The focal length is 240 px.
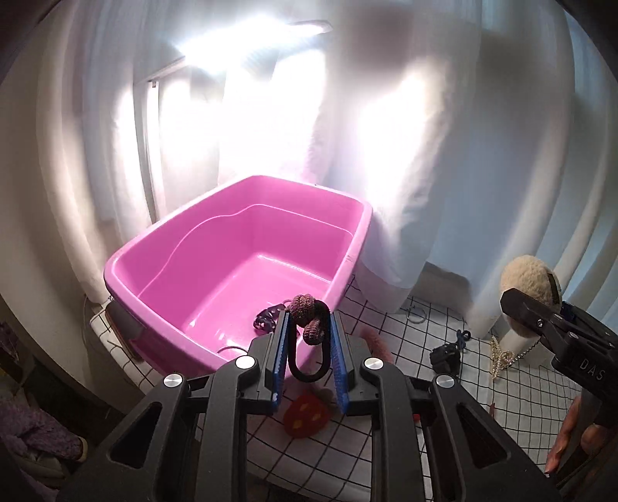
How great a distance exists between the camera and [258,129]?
407 mm

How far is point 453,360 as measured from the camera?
1.139 ft

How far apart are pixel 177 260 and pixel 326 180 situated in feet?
1.031

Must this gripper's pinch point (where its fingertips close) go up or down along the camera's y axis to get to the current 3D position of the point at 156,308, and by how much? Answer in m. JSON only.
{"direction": "down", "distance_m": 0.037}

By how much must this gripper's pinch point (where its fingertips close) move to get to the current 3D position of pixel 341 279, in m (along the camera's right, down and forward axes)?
(0.032, -0.014, 0.105)

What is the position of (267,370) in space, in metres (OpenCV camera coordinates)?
(-0.015, 0.039, 0.076)

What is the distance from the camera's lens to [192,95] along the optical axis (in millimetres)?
384

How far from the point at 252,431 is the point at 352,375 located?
28.1 centimetres

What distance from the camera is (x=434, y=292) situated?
479mm

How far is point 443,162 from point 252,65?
38.4 cm

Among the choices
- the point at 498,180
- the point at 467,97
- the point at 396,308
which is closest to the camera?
the point at 467,97

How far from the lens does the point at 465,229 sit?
0.389 m

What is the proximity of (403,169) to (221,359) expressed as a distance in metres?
0.330

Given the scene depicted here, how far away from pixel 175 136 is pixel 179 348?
450mm

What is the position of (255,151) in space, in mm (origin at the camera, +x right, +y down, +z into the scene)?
(-111, -218, 439)

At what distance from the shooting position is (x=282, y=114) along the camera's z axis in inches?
14.39

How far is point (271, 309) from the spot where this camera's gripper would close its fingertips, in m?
0.288

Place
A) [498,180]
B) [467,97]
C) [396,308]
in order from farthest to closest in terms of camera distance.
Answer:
1. [396,308]
2. [498,180]
3. [467,97]

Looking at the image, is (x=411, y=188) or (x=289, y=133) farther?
(x=289, y=133)

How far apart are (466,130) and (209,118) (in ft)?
1.732

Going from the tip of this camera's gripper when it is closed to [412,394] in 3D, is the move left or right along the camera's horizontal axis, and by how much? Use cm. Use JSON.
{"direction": "right", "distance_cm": 3.4}

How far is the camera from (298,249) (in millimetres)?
495

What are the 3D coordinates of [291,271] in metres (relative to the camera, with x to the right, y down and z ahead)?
(-0.040, 0.026, 0.506)

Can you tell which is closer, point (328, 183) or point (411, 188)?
point (411, 188)

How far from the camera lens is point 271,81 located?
34.5 centimetres

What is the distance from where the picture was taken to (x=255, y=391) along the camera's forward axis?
0.220 ft

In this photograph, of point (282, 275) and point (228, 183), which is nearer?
point (228, 183)
